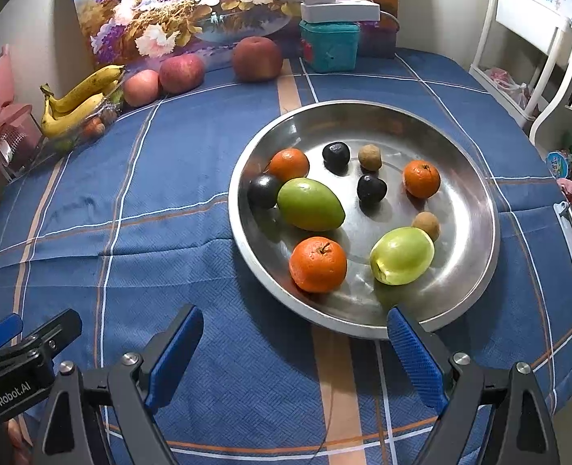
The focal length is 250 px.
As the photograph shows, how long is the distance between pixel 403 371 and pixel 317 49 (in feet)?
1.319

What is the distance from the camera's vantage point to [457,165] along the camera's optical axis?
0.651 ft

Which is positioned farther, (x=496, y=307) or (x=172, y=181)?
(x=172, y=181)

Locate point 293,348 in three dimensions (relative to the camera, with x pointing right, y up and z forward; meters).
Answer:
(0.005, -0.080, 0.158)

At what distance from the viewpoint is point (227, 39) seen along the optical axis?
0.325 meters

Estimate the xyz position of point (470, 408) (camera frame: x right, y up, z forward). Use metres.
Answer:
(0.050, -0.048, 0.041)

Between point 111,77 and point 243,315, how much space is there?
16.50 inches

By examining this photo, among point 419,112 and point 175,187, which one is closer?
point 175,187

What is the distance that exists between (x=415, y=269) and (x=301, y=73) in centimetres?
33.3

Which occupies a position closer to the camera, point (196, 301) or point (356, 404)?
point (356, 404)

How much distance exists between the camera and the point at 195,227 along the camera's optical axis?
0.211 m

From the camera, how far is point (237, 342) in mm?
163

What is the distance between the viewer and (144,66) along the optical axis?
332 mm

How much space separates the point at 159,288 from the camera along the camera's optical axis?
0.187 meters

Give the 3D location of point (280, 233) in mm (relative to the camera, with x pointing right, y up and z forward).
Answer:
(-4, -1, 199)

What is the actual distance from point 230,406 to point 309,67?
17.71 inches

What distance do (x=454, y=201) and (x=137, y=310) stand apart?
12.07 inches

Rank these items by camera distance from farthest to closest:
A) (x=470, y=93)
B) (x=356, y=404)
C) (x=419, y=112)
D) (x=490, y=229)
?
1. (x=470, y=93)
2. (x=419, y=112)
3. (x=490, y=229)
4. (x=356, y=404)

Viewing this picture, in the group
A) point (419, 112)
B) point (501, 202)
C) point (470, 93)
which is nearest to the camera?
point (501, 202)

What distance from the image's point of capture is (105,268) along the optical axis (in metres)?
0.200

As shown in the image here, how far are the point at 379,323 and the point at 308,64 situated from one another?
39.7 cm

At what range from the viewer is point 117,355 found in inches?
6.26

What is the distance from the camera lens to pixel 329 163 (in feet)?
0.751
